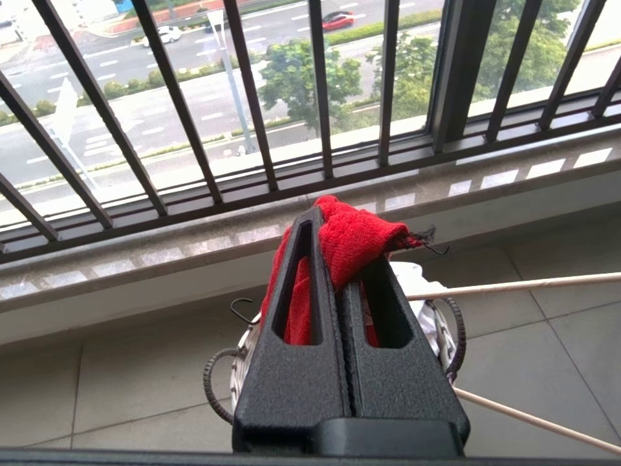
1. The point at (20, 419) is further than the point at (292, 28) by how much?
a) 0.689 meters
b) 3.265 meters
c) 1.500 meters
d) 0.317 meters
d)
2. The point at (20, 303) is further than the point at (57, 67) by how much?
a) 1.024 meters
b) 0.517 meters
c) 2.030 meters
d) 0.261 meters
d)
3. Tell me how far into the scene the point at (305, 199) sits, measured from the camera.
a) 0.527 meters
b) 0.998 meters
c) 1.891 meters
b)
